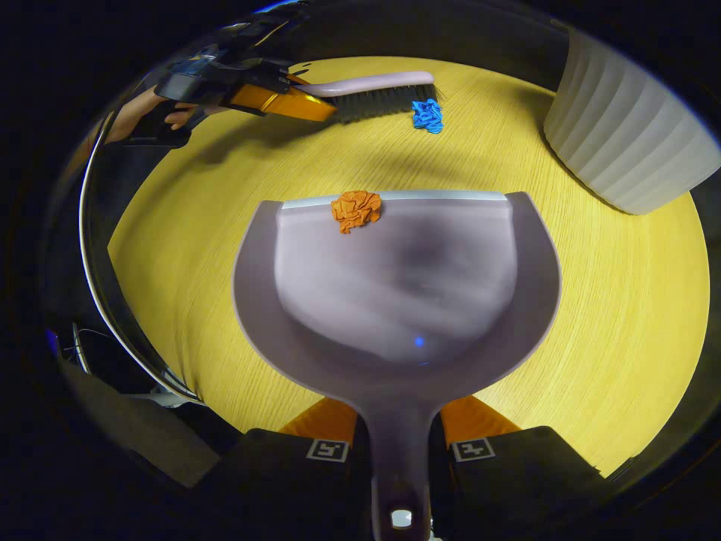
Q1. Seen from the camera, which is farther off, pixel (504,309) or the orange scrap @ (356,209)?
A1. The orange scrap @ (356,209)

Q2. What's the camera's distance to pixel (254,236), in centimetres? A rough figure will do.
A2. 17 cm

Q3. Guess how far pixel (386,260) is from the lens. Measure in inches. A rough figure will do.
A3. 7 in

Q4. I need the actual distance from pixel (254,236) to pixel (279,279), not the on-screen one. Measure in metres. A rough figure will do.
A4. 0.04 m

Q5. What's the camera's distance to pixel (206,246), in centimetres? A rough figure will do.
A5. 23 cm

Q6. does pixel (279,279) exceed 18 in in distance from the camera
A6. No

